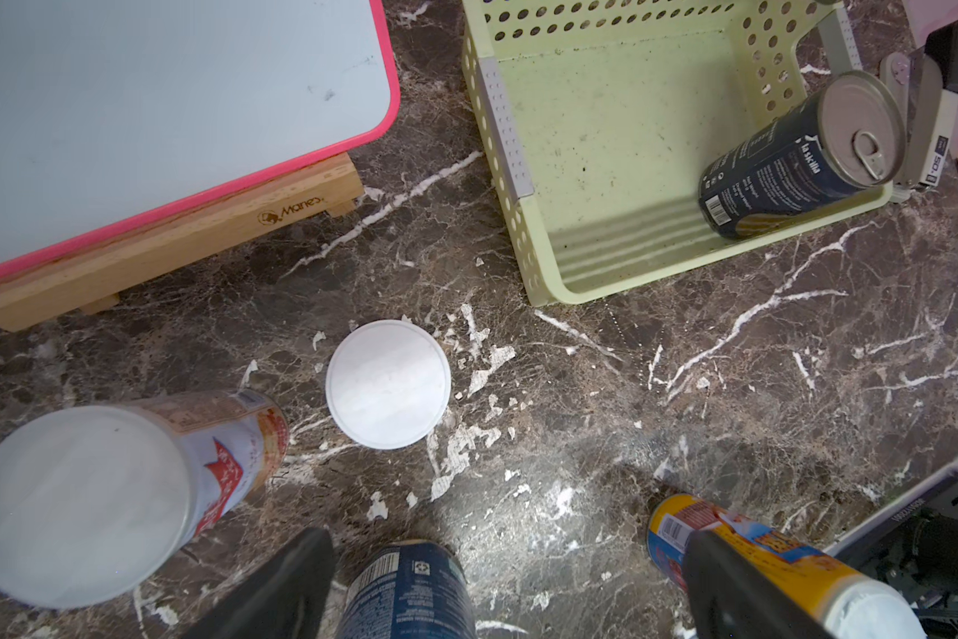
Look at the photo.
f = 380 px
Before approaching the basket seen at (618,92), the arm must first move 0.098 meters to the right and 0.117 meters up.
Along the camera's viewing axis, the basket seen at (618,92) is 0.333 meters out.
